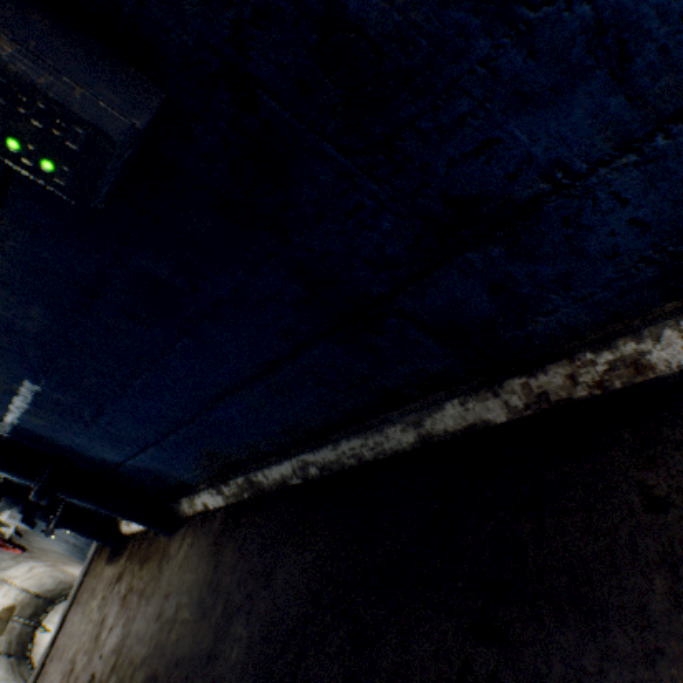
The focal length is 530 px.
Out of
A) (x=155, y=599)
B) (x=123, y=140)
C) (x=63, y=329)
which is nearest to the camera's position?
(x=123, y=140)

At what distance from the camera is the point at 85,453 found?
10.8 ft

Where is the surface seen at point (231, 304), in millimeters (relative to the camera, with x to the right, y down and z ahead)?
(-347, -119, 1660)

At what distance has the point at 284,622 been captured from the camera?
7.15ft

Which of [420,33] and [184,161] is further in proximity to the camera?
[184,161]

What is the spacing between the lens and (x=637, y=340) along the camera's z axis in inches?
53.3

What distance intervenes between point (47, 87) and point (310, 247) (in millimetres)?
662

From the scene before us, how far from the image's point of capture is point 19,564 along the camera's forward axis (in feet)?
25.3

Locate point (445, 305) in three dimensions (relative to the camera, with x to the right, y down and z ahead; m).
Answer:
(0.28, -0.10, 1.45)

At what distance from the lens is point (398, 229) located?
126 cm

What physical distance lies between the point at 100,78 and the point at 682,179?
1.13 m

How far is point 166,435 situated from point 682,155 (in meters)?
2.46

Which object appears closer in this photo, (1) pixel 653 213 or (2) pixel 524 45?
(2) pixel 524 45

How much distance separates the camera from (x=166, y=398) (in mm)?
2351

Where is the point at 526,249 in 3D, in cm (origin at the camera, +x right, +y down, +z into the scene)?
(43, -21, 123)

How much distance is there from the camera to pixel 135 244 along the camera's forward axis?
1520 millimetres

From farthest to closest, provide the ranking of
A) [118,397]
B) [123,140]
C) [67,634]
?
[67,634], [118,397], [123,140]

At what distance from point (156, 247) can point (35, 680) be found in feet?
16.3

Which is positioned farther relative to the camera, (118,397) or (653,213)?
(118,397)

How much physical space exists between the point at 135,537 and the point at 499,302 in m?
4.13

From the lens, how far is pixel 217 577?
286cm

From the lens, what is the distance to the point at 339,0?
88cm

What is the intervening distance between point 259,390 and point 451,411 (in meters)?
0.75
